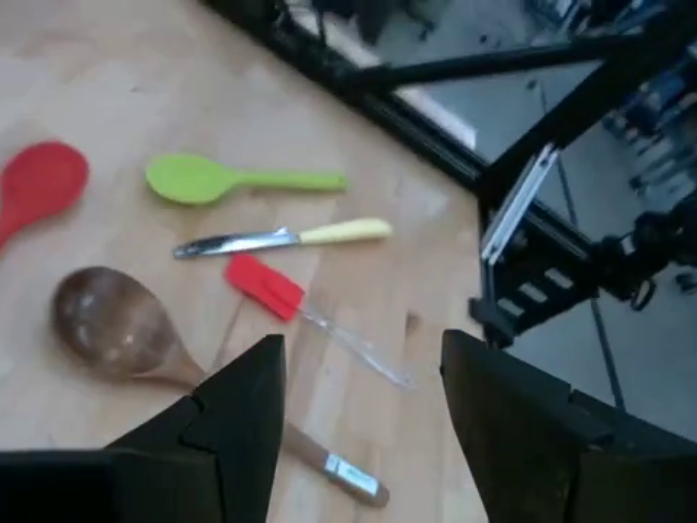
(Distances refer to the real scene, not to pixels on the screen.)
As the crow flies, point (657,121) to point (108,276) is 533.8 cm.
Looking through the camera, point (416,417) is about 35.6 cm away.
Ranking point (327,201) and point (591,350) by depth, the farther comes out as point (591,350).
In this image, point (657,121) is behind point (510,474) by roughly 442.5 cm.
In this image, the depth of point (269,186) is roughly 39.9 cm.
